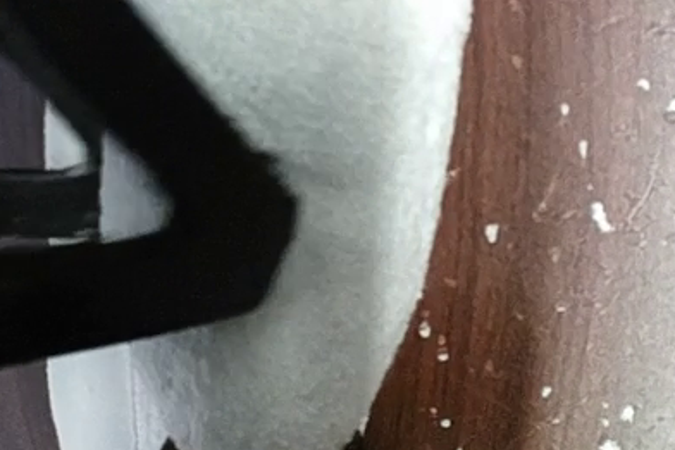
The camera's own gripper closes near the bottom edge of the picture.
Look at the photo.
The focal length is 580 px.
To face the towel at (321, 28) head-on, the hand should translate 0.6 centimetres right and 7.1 centimetres up.
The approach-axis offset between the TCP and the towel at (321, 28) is 0.5 centimetres.
